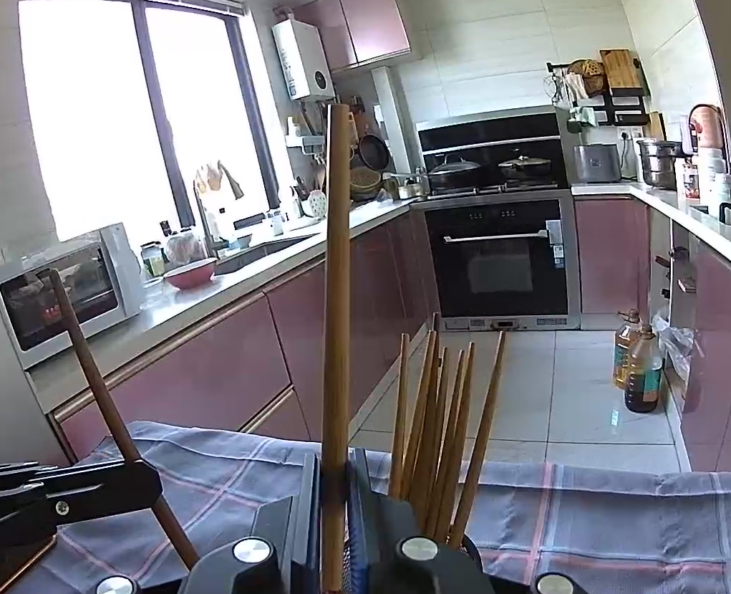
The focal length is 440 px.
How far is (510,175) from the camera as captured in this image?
2281 millimetres

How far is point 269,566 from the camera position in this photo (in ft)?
0.220

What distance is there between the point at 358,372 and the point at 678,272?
1.345 metres

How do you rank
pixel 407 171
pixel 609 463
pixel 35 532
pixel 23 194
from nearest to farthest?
1. pixel 35 532
2. pixel 23 194
3. pixel 609 463
4. pixel 407 171

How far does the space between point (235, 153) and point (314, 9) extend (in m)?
1.210

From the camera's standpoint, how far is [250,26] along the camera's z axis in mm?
2158

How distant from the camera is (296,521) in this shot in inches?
3.22

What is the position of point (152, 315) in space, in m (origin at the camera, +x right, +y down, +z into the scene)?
(-0.518, 0.035, 0.988)

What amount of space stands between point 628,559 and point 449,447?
7.28 inches

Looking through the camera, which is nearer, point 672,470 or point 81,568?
point 81,568

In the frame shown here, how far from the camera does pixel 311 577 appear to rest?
0.067 meters

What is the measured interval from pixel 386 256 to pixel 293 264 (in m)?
0.816

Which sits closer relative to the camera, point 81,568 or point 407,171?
point 81,568

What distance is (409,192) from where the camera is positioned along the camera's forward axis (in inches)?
105.15

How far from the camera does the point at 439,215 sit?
2359 millimetres

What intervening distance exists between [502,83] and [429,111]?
0.529 metres

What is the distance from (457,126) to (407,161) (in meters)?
0.425

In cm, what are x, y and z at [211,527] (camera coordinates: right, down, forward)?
(-15.0, 22.4, 36.9)

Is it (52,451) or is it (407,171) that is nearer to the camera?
(52,451)

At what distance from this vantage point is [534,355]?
6.864 ft

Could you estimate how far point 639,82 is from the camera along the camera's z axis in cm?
203.9

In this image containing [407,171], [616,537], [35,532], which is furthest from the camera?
[407,171]

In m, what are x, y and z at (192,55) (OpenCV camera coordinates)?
(-0.858, -1.304, 1.937)
